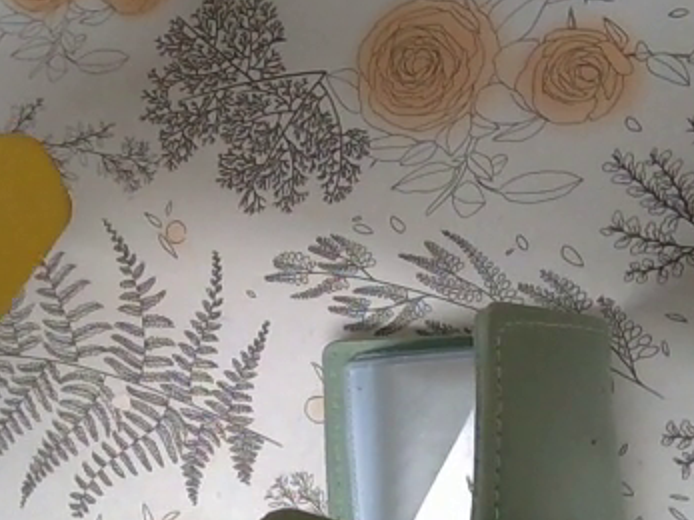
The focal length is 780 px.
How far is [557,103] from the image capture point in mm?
219

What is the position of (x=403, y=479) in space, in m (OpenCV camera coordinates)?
(0.015, 0.059, 0.209)

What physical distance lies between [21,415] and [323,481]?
0.11 metres

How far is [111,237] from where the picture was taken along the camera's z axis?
0.26 metres

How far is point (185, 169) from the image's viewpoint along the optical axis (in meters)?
0.25

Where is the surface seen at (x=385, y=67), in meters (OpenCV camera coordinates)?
(0.010, -0.056, 0.235)

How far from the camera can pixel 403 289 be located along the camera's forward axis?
0.23m

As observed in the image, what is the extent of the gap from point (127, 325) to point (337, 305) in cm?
7.2

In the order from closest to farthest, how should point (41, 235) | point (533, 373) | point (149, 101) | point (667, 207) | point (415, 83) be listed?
point (41, 235)
point (533, 373)
point (667, 207)
point (415, 83)
point (149, 101)

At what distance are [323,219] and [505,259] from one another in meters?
0.05

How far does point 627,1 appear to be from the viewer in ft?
0.71

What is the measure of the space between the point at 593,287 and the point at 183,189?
12.6 cm

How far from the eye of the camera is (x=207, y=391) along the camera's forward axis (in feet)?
0.78

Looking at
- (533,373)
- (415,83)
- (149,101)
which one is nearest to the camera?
(533,373)

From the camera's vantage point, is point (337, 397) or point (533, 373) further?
point (337, 397)

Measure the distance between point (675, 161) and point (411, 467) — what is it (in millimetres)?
103

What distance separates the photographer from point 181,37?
0.26 meters

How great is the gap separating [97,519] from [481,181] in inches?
6.33

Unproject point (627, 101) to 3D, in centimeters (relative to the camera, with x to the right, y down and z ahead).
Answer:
(7.2, -4.1, 21.4)

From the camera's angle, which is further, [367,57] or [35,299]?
[35,299]

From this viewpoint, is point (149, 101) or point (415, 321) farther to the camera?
point (149, 101)

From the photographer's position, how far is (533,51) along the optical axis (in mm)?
223

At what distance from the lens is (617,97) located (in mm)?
215
